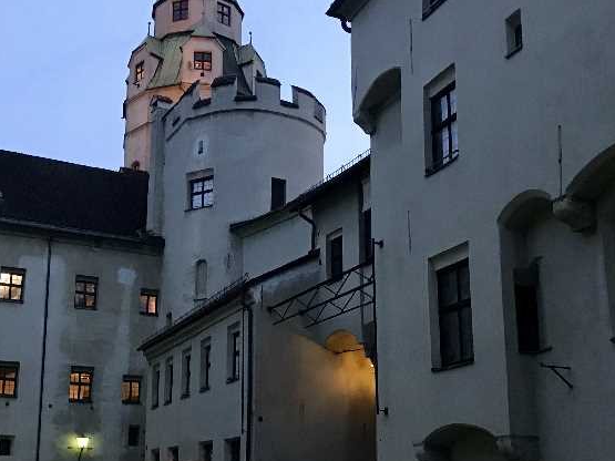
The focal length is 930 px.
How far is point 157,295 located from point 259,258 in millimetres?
7090

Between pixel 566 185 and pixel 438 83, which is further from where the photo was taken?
pixel 438 83

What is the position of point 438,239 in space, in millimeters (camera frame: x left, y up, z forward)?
(-2371, -178, 17160)

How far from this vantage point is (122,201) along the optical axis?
44882 mm

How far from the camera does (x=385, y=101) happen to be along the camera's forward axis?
20316 millimetres

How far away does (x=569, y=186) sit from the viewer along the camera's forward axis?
13741 millimetres

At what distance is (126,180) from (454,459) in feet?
109

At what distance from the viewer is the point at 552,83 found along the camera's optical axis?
1449cm

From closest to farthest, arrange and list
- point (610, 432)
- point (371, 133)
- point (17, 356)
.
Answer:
point (610, 432)
point (371, 133)
point (17, 356)

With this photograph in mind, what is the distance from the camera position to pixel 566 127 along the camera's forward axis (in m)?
14.0

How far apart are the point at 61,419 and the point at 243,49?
2918 cm

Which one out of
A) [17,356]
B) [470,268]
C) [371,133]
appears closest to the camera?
[470,268]

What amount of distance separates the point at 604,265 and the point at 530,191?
1725 mm

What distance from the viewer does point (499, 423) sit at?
14.6 meters

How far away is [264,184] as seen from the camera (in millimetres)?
37269

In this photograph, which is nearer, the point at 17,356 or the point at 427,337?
the point at 427,337

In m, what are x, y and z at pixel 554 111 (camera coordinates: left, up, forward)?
(-3.70, 1.78, 14.36)

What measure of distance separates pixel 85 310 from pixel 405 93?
23673mm

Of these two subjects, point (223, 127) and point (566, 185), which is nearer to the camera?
point (566, 185)

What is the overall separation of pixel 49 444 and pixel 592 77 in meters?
28.9

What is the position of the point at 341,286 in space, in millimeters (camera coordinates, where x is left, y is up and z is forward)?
(-872, -1438, 23921)

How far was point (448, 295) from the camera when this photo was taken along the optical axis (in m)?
17.1

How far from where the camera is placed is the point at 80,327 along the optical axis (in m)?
38.3
